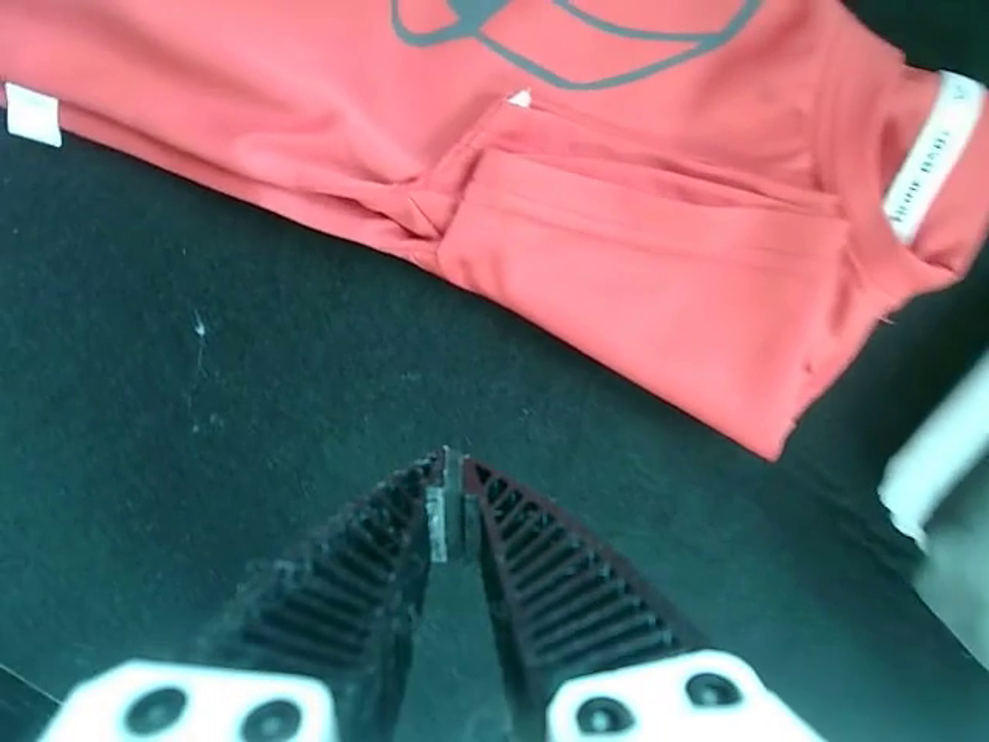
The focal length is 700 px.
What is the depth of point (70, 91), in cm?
21.0
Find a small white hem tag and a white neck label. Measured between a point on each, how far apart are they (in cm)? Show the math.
Small white hem tag: pixel (27, 115), depth ≈ 21.4 cm
White neck label: pixel (926, 163), depth ≈ 22.5 cm
Gap across the image ≈ 28.1 cm
Depth gap = 22.5 - 21.4 = 1.1 cm
Total distance = √(gap across the image² + depth gap²) = √(28.1² + 1.1²) = 28.1 cm
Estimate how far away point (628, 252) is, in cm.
23.3
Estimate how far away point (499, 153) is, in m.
0.217
